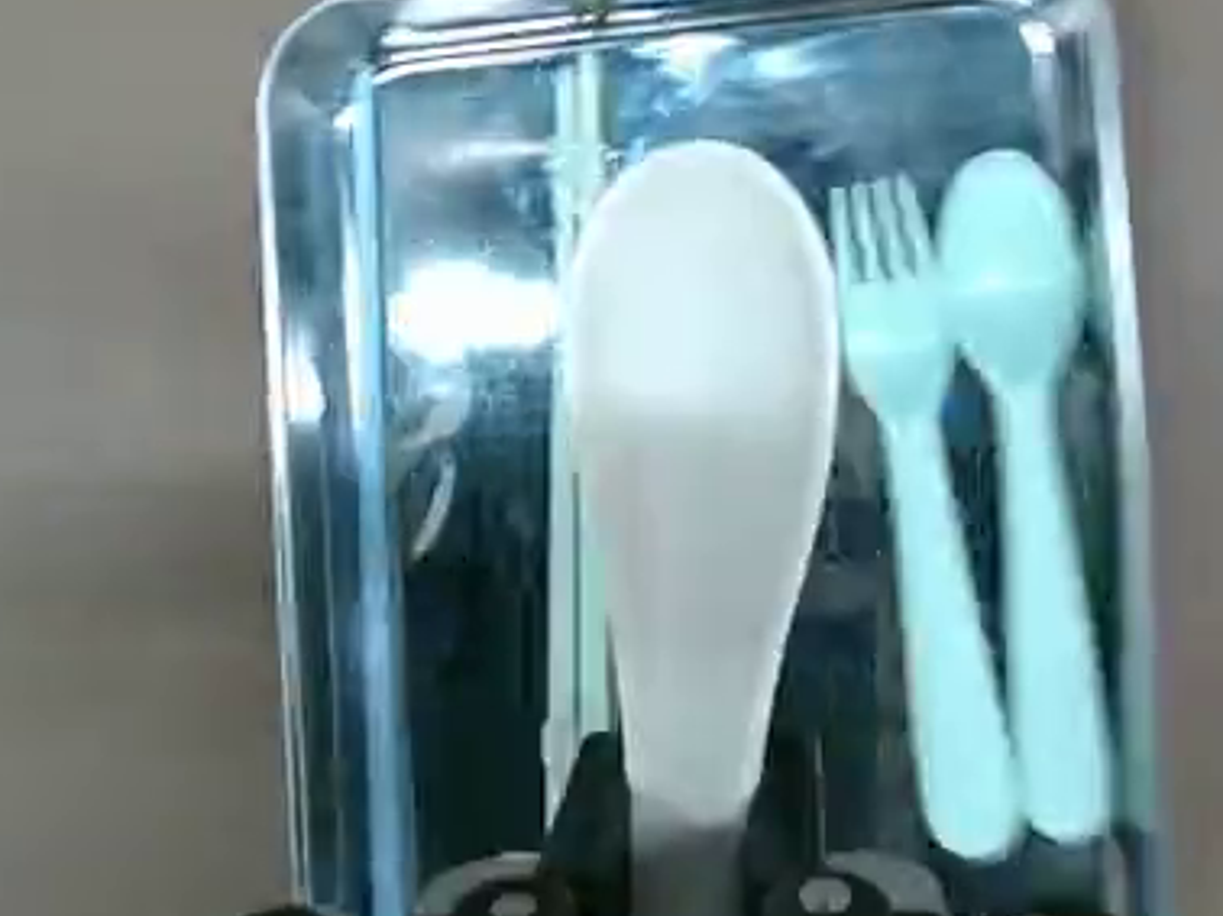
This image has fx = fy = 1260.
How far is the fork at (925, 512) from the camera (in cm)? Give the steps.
Actual size ≈ 15.9 cm
Edges: (870, 184), (985, 860)
Size in pixels = √((985 - 870)² + (860 - 184)²) = 686 px
Depth = focal length · actual size / size in pixels = 1260 · 15.9 / 686 = 29.2 cm
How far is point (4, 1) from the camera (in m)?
0.347
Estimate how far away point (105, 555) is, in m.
0.335
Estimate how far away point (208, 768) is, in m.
0.327
